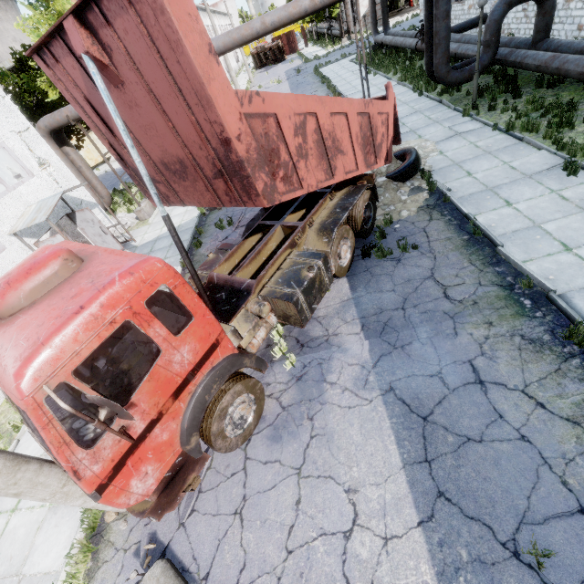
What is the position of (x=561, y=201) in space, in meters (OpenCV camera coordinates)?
(6.41, -2.16, 6.95)

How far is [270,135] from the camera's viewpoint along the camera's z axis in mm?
4195

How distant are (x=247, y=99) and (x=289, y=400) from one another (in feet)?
16.2

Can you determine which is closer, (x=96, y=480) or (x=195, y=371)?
(x=96, y=480)

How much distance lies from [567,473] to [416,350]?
2.43 meters

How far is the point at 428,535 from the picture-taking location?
3.70 metres

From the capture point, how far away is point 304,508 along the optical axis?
14.1 feet

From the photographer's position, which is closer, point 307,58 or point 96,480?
point 96,480

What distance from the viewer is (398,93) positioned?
55.1 feet

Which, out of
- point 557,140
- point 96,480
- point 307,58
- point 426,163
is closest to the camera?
point 96,480

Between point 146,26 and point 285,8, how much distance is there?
34.6 ft

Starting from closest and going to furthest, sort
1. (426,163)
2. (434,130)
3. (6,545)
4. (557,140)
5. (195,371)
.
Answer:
(195,371), (6,545), (557,140), (426,163), (434,130)

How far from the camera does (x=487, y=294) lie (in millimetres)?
5836

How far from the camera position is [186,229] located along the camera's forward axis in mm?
12883

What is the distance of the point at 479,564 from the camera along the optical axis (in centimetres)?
339

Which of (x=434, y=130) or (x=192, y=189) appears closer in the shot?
(x=192, y=189)

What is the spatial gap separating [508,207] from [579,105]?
6171 mm

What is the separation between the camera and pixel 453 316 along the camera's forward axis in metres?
5.74

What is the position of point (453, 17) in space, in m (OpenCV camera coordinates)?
(12.13, -20.66, 22.00)

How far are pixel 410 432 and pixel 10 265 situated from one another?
1261 centimetres

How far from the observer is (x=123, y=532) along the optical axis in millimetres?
4887

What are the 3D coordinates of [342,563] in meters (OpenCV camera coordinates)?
(0.65, 3.50, 3.77)

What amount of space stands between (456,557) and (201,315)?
4278 mm
